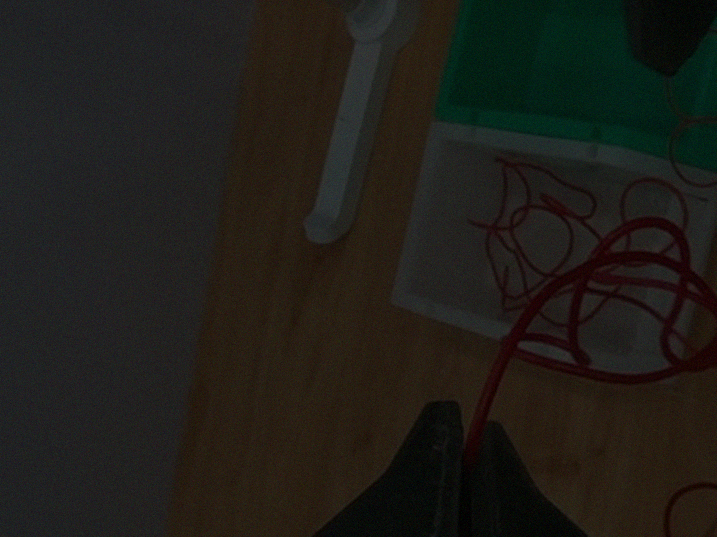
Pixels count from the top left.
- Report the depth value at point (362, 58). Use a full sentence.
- In this image, the depth of point (362, 58) is roughly 68.9 centimeters.
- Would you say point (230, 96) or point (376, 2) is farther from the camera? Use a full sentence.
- Depth comparison of point (230, 96) and point (376, 2): the farther is point (230, 96).
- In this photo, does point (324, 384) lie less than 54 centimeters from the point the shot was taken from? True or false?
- False.
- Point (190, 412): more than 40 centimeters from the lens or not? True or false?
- True.
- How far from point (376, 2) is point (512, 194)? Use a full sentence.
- Point (512, 194) and point (376, 2) sit about 19.5 centimeters from each other.
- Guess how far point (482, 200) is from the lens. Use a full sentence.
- From the look of it, point (482, 200) is 57.7 centimeters from the camera.
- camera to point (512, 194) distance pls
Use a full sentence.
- From the lens, point (512, 194) is about 58.6 centimeters away.
